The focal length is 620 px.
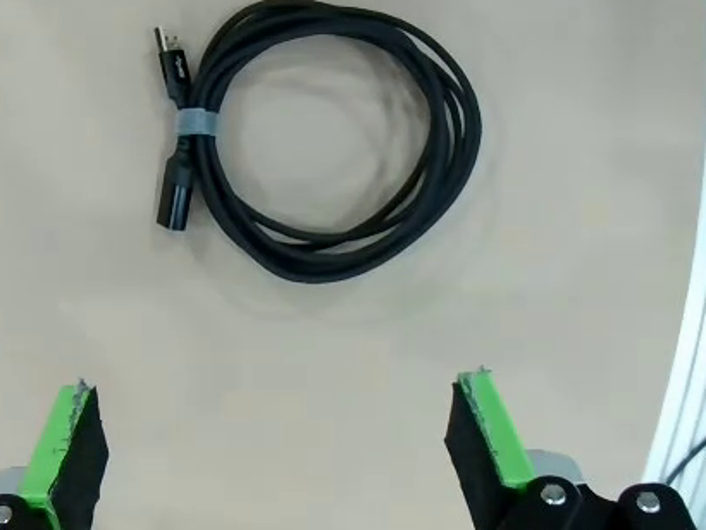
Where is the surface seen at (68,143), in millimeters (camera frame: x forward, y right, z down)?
(271, -134, -57)

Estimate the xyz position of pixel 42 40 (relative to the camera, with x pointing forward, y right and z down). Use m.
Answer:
(0.261, -0.148, -0.109)

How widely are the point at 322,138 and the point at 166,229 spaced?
3.42 inches

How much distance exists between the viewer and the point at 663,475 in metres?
0.549

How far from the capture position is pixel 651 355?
13.87 inches

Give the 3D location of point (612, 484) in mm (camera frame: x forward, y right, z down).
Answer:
(359, 167, 139)

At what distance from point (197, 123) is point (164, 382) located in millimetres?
127

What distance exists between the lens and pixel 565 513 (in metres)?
0.095

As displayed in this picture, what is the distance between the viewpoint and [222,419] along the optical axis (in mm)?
302

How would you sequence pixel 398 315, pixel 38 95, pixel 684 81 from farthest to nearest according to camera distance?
pixel 684 81 → pixel 398 315 → pixel 38 95

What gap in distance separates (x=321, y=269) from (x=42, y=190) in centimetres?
14.0

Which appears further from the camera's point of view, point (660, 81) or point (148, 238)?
point (660, 81)

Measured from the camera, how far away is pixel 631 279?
342mm

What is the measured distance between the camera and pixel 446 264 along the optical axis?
31.6 centimetres

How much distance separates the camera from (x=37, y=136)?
0.876ft

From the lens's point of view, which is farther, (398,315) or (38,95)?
(398,315)

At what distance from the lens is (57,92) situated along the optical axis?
26.6cm

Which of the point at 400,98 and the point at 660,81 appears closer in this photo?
the point at 400,98

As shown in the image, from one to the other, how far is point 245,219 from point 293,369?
8.0 cm

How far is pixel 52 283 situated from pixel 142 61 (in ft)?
0.381

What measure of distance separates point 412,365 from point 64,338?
0.176 m

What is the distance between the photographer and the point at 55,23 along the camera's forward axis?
26.2 cm

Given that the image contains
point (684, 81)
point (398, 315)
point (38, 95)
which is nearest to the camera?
point (38, 95)
